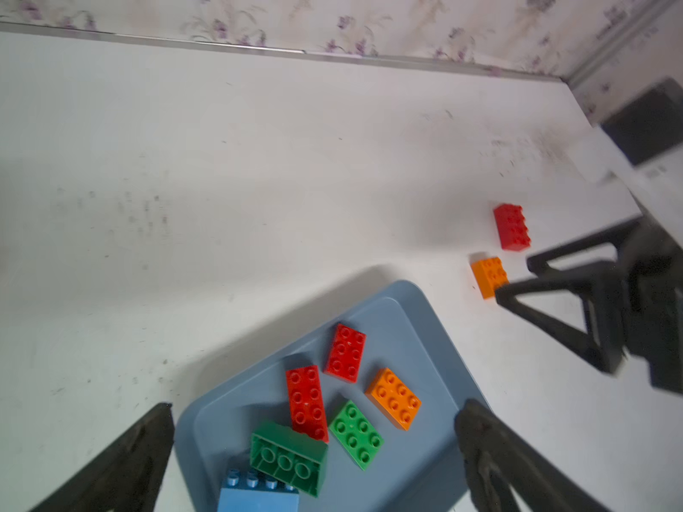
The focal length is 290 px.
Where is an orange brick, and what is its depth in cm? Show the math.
Location: (389, 395)
Endpoints: (382, 411), (406, 387)
Size in pixels = √((406 - 382)² + (411 - 387)²) = 34 px
Actual size ≈ 3.5 cm
Depth = focal length × actual size / size in pixels = 290 × 3.5 / 34 = 29.9 cm
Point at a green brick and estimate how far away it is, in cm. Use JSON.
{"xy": [287, 454], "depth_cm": 23.8}
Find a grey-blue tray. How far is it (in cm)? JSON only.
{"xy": [413, 477], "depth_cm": 29.2}
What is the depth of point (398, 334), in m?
0.34
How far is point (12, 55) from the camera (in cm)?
34.6
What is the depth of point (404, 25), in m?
0.51
